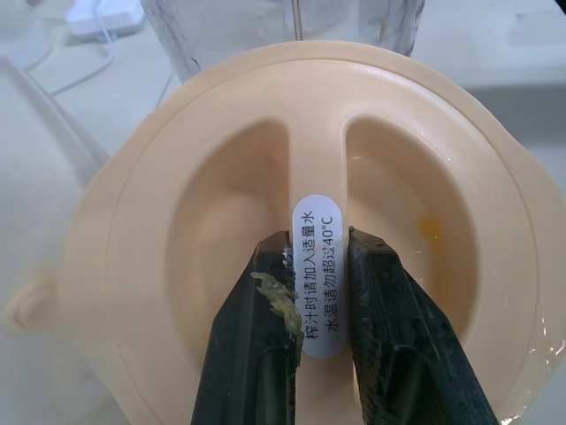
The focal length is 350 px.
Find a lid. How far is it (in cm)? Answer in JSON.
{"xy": [355, 124], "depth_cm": 10.5}
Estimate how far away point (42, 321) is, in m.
0.124
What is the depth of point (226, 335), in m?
0.063
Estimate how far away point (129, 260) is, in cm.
9.6
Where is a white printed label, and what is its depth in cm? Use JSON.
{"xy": [317, 216], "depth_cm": 9.0}
